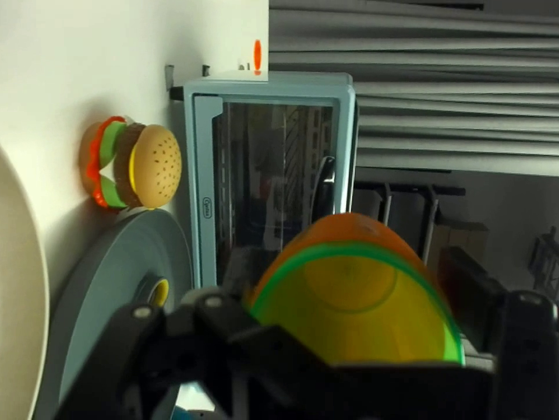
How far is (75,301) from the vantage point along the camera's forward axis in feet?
0.883

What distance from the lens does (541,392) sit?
0.260 feet

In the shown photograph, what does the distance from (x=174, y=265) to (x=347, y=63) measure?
127.7 centimetres

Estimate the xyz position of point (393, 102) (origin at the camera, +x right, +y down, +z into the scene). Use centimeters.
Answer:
(44.1, -41.8, 168.3)

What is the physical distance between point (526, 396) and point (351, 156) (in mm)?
387

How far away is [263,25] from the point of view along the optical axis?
38.42 inches

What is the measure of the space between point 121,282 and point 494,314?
31.9 centimetres

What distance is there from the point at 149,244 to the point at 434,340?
314 millimetres

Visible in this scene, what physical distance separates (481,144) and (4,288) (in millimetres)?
1829

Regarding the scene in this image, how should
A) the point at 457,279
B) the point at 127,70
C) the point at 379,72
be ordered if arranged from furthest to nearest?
the point at 379,72
the point at 127,70
the point at 457,279

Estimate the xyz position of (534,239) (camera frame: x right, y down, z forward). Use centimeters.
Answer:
(143.5, 16.6, 247.7)

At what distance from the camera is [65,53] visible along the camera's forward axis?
285mm

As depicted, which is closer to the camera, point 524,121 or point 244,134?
point 244,134

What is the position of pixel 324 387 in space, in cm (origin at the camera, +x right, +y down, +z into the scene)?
(0.8, 3.3, 8.0)

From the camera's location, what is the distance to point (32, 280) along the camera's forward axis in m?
0.218

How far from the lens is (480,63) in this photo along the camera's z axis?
5.088ft

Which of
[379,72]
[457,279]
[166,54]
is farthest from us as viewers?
[379,72]

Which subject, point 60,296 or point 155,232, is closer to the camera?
point 60,296

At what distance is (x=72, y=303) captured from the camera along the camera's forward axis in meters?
0.269

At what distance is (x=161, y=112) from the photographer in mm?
445

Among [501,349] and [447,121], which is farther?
[447,121]

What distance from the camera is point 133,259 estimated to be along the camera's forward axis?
0.386m

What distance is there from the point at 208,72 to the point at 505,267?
2483 mm
